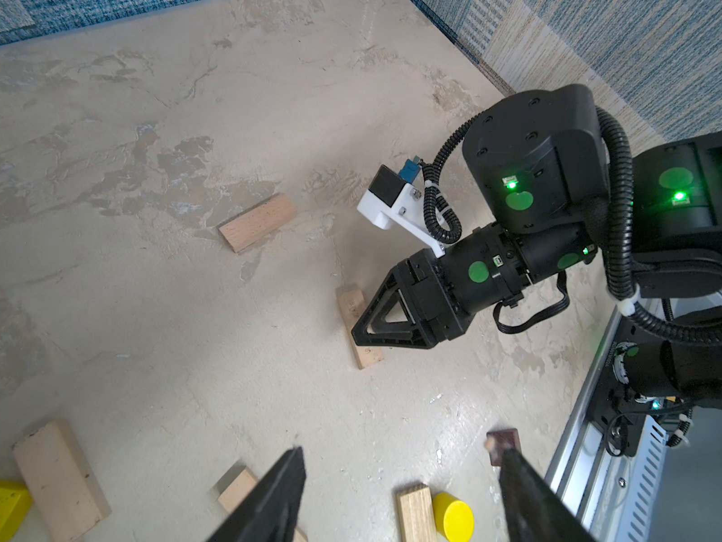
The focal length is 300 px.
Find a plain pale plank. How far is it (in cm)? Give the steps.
Location: (274, 213)
Endpoints: (227, 240), (291, 202)
Apparent size = √((291 − 227)² + (240 − 202)²) = 74 px
Actual size ≈ 7.4 cm
Depth = focal length × actual size / apparent size = 300 × 7.4 / 74 = 30.0 cm
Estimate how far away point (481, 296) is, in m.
0.23
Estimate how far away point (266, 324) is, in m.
0.30
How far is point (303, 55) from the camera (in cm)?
44.7
